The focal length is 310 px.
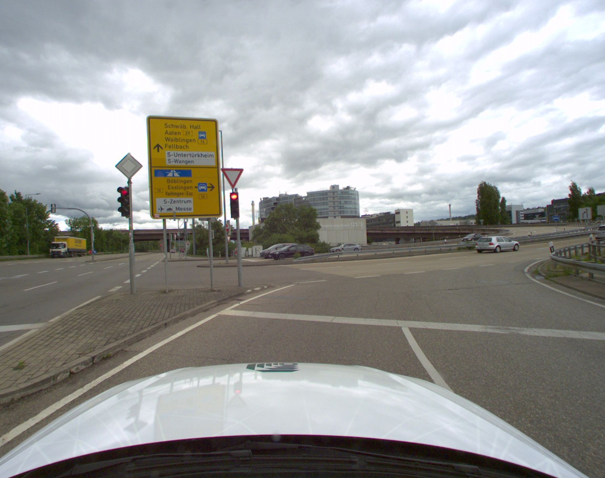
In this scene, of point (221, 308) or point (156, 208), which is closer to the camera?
point (221, 308)

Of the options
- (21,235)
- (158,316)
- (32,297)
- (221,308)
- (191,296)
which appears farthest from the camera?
(21,235)

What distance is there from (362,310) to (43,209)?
6831cm

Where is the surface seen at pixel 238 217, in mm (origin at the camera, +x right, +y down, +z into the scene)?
(-2275, -731, 10771)

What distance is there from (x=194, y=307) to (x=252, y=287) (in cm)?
381

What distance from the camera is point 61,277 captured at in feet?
50.9

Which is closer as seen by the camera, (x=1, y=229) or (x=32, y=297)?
(x=32, y=297)

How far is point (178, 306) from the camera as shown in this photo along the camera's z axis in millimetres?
7074

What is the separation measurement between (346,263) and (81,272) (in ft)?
59.5

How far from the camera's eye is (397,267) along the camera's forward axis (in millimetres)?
19182

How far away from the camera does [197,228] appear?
6198cm

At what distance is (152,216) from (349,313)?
6.71 m

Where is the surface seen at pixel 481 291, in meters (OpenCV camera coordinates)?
(5.17, 1.54, 9.87)

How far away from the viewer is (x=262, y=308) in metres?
7.27

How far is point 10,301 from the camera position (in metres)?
8.47

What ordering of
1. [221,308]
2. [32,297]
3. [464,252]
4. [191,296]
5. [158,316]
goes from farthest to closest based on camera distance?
[464,252] > [32,297] > [191,296] > [221,308] > [158,316]

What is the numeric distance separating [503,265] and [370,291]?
489 inches

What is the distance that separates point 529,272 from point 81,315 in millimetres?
17114

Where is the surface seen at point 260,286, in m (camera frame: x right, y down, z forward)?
(-1.51, 1.64, 10.99)

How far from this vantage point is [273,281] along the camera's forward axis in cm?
1359

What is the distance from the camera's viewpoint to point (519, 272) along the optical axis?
15.3m

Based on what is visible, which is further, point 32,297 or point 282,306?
point 32,297

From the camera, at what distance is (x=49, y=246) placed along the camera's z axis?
5994 centimetres
